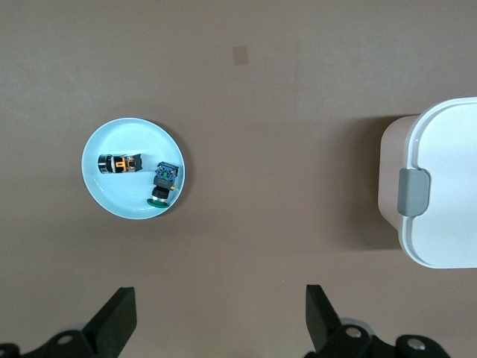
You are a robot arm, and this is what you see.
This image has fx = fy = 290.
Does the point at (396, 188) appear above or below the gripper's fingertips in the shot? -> above
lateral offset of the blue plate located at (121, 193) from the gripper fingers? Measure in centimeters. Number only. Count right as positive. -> -21.4
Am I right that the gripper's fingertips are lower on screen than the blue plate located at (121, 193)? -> yes
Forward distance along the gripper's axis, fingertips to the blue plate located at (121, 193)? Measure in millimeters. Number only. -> 378
